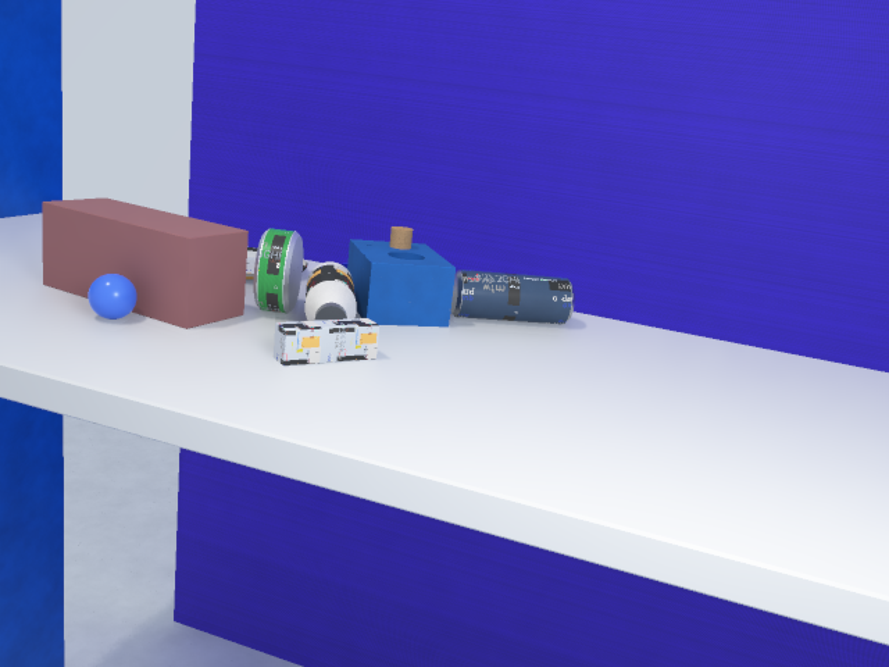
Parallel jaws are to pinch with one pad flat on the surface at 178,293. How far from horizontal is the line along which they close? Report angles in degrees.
0

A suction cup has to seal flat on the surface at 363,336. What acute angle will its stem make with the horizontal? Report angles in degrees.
0

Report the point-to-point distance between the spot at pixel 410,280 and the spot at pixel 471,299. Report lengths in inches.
3.2

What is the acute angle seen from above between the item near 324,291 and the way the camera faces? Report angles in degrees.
9

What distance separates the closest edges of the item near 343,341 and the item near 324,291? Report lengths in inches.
0.5

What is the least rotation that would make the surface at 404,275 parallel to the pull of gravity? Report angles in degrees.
0

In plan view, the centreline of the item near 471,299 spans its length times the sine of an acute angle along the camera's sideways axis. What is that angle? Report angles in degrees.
78

